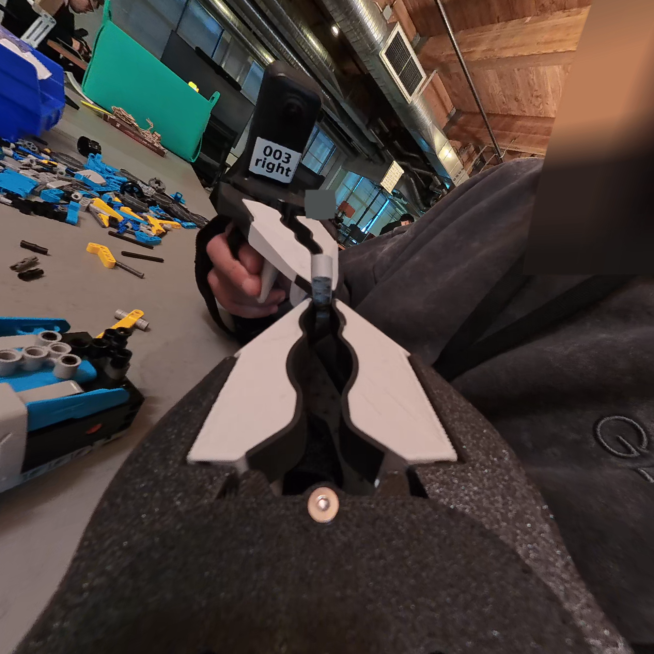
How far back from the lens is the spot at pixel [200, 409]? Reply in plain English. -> Its depth is about 7.5 centimetres.
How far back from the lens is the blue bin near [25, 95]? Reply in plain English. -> Its depth is about 33.5 centimetres.
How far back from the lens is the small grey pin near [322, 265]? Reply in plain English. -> Its depth is about 9.3 centimetres.
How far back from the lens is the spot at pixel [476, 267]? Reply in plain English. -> Its depth is about 25.0 centimetres.
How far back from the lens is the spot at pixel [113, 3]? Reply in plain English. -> Its depth is about 420.3 centimetres.
